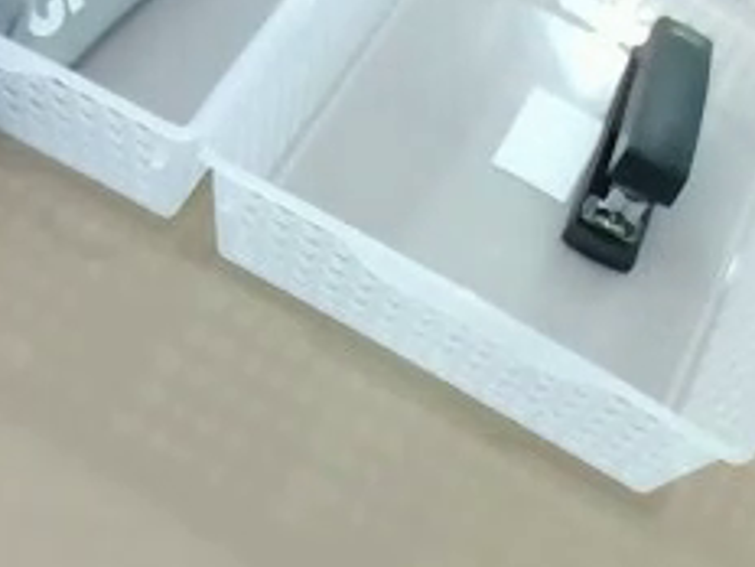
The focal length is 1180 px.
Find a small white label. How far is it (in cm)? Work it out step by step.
Position in the image: (548, 141)
Endpoints: (512, 125), (585, 162)
Apparent size = √((585 − 512)² + (162 − 125)²) = 82 px
True size ≈ 3.5 cm
Depth = focal length × true size ÷ apparent size = 1180 × 3.5 ÷ 82 = 50.4 cm
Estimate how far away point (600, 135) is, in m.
0.482
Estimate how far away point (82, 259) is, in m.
0.448
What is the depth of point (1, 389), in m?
0.427
